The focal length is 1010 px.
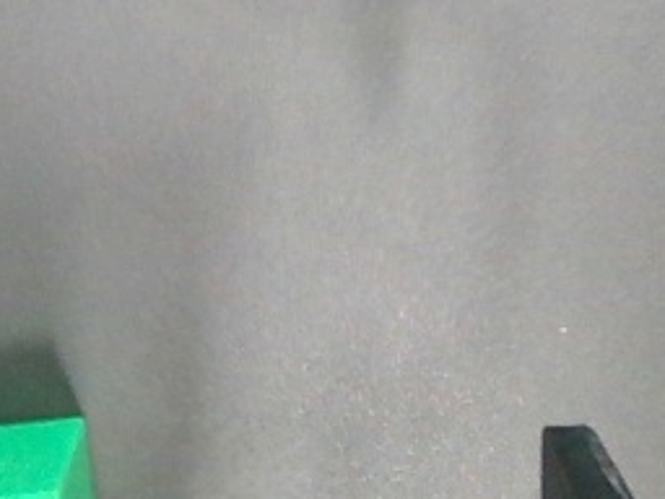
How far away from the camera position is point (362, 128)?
0.224 m

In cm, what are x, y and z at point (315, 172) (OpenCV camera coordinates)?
(-0.4, -1.8, 22.7)

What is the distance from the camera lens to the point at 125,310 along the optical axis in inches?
9.21

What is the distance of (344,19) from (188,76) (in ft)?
0.119

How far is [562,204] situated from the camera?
233mm

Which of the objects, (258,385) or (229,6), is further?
(258,385)

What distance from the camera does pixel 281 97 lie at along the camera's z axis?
22.0 cm

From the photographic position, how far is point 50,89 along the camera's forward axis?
216mm

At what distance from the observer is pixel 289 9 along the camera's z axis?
0.214m

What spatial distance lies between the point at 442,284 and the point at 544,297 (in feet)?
0.080

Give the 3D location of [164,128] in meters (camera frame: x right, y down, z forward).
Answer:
(-0.037, -0.027, 0.221)

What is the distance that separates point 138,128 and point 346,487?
0.332 feet

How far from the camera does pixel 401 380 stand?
0.805 feet

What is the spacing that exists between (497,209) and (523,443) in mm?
60

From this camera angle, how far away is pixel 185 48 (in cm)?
21.5

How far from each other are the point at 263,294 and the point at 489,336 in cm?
5.4

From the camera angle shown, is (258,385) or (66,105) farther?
(258,385)

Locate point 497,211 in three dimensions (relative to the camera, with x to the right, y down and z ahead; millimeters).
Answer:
(38, -9, 233)

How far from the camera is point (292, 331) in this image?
239mm
